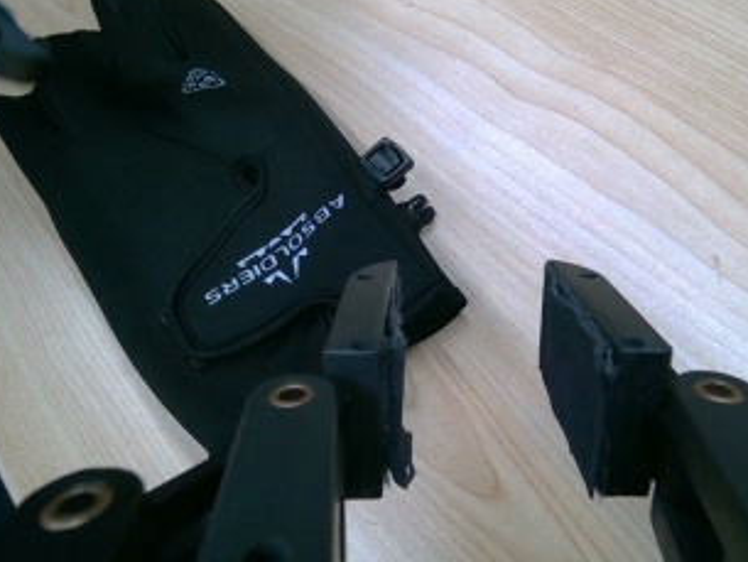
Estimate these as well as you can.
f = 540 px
For the glove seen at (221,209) to be centred across the width of the image, it must move to the right.
Which way the glove moves to reach the small black buckle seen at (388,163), left or right in the image: right.
